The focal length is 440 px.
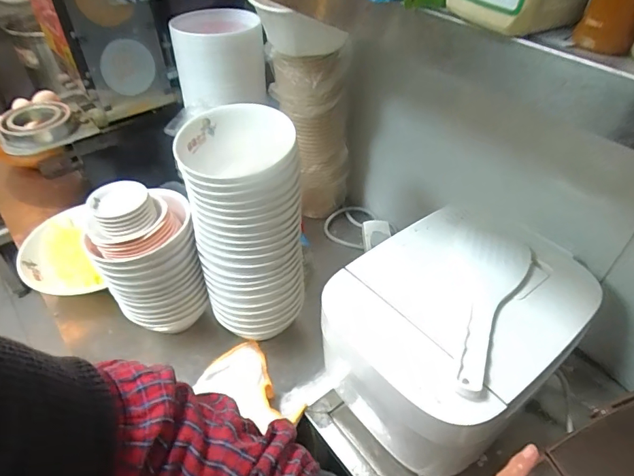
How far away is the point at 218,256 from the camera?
1.846ft

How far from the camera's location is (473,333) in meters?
0.462

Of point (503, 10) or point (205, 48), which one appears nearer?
point (503, 10)

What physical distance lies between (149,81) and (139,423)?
2.152 ft

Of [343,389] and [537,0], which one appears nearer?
[537,0]

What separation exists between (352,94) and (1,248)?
156.9 centimetres

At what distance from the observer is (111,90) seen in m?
0.790

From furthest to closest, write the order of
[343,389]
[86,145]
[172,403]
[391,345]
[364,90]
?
[86,145] → [364,90] → [343,389] → [391,345] → [172,403]

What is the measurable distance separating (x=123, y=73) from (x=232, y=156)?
29.0cm

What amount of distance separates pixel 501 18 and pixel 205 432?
34.1 cm

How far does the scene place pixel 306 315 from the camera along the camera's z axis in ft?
2.566

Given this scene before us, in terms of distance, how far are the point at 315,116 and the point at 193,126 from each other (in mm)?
265

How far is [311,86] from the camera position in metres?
0.692

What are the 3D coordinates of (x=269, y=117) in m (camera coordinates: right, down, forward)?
(-0.062, -0.157, 0.567)

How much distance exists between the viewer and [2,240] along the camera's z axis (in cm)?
163.4

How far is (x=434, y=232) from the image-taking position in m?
0.586

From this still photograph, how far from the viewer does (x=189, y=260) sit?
0.618 m

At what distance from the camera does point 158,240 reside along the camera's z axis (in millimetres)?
557

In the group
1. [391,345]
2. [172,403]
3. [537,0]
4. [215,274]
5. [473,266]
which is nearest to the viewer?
[537,0]

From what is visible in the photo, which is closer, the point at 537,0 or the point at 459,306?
the point at 537,0

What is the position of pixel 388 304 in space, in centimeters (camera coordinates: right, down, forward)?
(8.1, 7.6, 49.6)

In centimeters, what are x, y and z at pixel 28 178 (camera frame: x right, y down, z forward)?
(-71.1, -14.7, 107.5)

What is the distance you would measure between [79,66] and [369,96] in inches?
19.84
